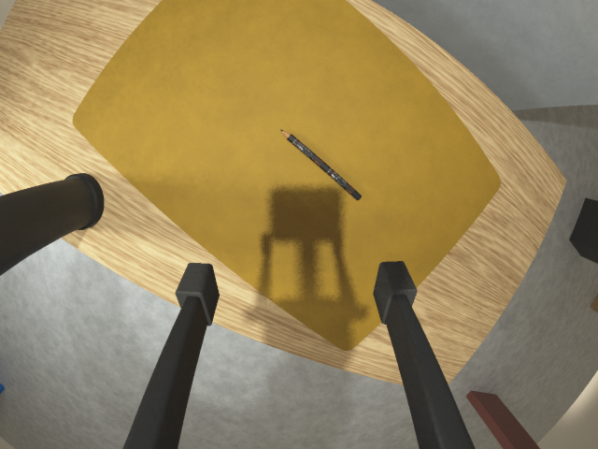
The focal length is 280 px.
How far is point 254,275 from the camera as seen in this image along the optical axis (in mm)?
419

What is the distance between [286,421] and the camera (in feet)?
4.255

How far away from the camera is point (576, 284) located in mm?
1309

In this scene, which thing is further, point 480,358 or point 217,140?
point 480,358

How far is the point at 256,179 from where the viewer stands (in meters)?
0.385

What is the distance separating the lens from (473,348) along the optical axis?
0.510 metres

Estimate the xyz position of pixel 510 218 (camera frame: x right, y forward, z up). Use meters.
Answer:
(0.405, 0.440, 0.012)

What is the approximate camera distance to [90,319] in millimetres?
1065

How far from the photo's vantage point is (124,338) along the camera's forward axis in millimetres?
1100

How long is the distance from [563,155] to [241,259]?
1751 mm

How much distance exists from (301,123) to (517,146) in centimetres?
40.5

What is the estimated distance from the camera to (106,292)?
103.9cm

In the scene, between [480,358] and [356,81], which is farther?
[480,358]

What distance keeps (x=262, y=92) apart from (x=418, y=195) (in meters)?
0.276

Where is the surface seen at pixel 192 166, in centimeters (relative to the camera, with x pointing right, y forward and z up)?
(-14.8, 37.3, 8.2)

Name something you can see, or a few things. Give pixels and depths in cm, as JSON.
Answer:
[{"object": "pencil", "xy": [321, 165], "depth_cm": 37.9}]

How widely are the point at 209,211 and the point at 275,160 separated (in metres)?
0.118
